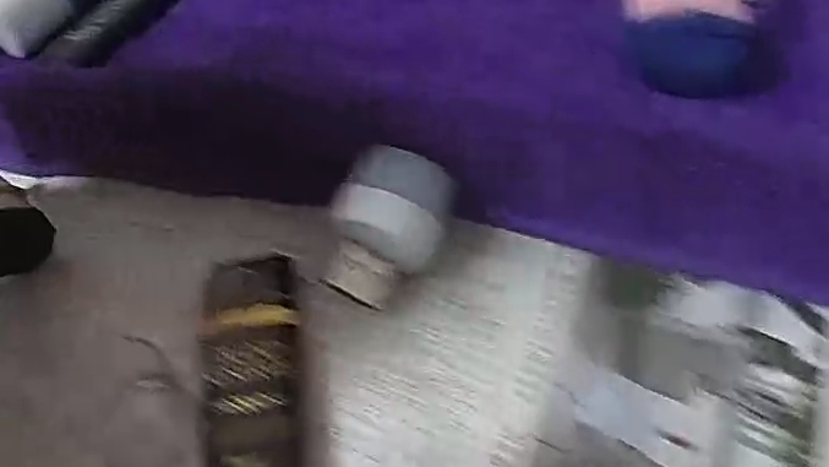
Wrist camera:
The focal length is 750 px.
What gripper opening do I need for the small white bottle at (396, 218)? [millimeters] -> 26 mm.
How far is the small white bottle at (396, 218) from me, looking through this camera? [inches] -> 6.4 in.
